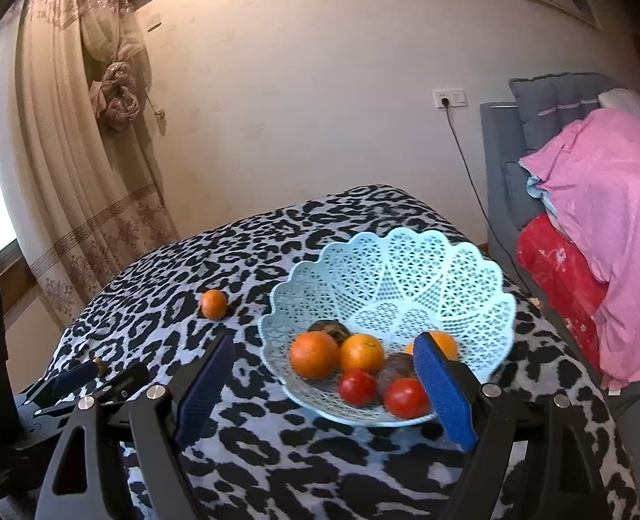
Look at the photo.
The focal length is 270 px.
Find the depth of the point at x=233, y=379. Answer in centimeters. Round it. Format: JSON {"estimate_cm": 25}
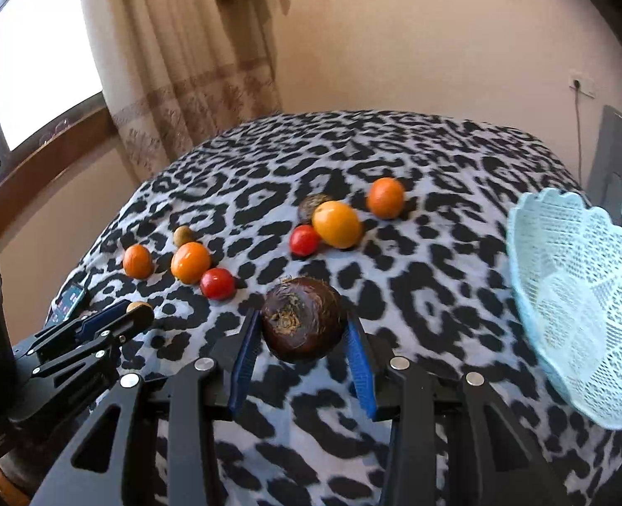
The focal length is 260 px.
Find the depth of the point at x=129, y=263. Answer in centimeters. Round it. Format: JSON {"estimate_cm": 23}
